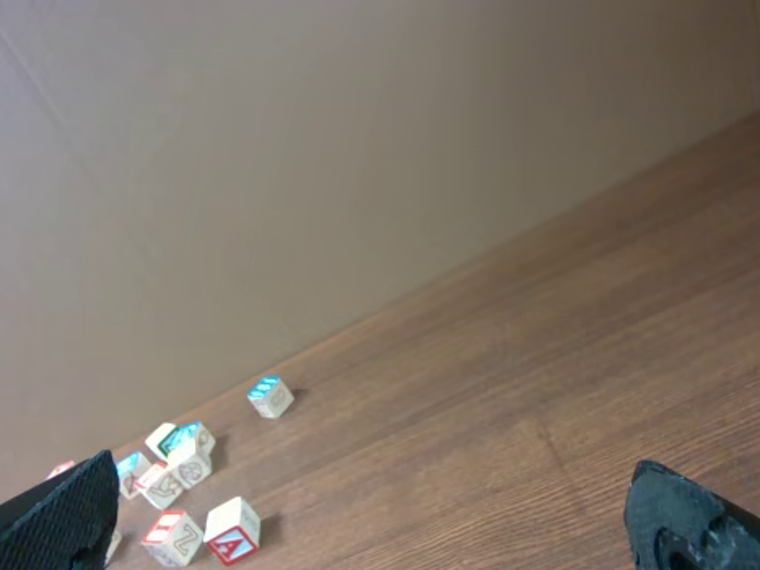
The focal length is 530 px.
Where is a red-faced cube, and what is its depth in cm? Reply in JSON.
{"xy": [235, 523], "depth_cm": 37.7}
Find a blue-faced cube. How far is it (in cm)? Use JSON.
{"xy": [270, 396], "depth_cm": 53.9}
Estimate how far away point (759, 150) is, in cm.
52.1
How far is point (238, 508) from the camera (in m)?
0.391
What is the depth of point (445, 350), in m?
0.492
